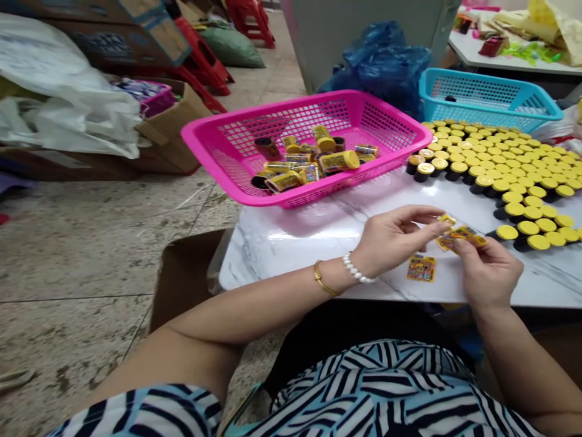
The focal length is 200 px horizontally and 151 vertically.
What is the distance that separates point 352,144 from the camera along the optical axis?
43.3cm

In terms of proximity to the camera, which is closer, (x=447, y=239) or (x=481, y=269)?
(x=481, y=269)

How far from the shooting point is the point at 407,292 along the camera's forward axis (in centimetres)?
24.8

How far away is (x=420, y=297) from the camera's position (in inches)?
9.37

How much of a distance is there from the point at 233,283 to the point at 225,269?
1.21 inches

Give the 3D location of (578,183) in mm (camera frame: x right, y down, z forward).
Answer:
(525, -92, 183)

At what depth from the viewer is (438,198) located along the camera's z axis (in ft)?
0.99

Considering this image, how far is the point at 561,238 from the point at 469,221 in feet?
0.47

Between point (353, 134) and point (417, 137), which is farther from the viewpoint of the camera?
point (353, 134)

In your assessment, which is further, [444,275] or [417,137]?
[417,137]

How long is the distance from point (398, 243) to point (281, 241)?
21.0 cm

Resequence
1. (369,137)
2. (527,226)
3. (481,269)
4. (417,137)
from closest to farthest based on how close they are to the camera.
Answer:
(481,269) → (527,226) → (417,137) → (369,137)

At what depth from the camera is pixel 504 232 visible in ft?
0.65

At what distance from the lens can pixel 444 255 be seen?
24.9cm

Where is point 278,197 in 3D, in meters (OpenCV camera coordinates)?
(-0.014, -0.036, 0.287)

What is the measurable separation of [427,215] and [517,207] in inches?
8.08

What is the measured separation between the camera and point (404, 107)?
1.313ft

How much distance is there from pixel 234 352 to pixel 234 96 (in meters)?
2.24

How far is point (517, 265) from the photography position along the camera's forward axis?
5.63 inches

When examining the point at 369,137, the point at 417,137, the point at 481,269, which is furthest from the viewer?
the point at 369,137

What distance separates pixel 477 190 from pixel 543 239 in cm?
16.4

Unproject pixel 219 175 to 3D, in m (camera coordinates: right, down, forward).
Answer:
(-0.084, -0.076, 0.332)

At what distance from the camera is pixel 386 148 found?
400mm
